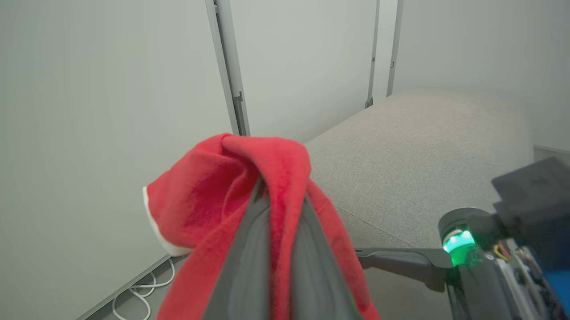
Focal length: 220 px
What's the camera depth reading for the spot at pixel (333, 122)?
Answer: The camera's distance to the spot at pixel (333, 122) comes out to 127.4 centimeters.
So how far is the spot at pixel (420, 34) from the spot at pixel (354, 173)?
Answer: The actual distance between the spot at pixel (420, 34) and the spot at pixel (354, 173) is close to 112.7 centimeters.
Relative to the camera, is the spot at pixel (420, 34) nearer than the spot at pixel (270, 29)? (yes/no)
Answer: No.
how far is the spot at pixel (492, 106) from the spot at pixel (270, 29) in real life
Answer: The spot at pixel (492, 106) lies at a distance from the spot at pixel (270, 29) of about 86.6 centimeters.
